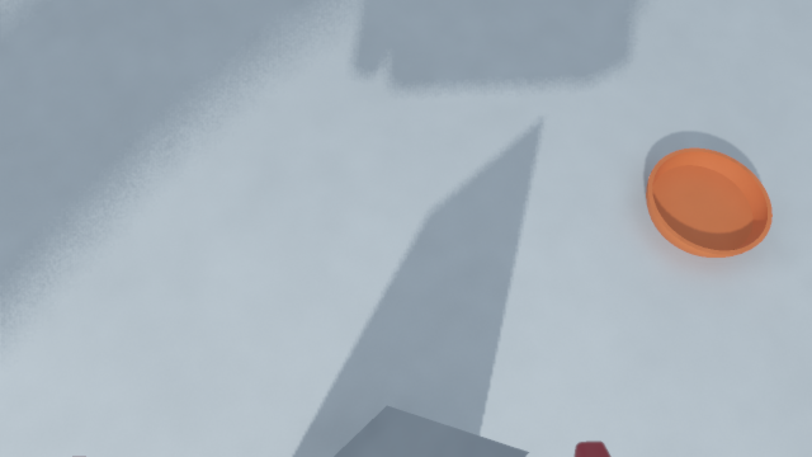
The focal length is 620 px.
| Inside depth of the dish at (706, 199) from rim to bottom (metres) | 0.008 m |
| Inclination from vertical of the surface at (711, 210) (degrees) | 90 deg |
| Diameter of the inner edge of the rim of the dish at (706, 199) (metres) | 0.053 m |
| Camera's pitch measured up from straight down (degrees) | 28 deg |
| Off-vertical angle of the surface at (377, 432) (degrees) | 23 deg |
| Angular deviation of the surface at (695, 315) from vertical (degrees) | 90 deg |
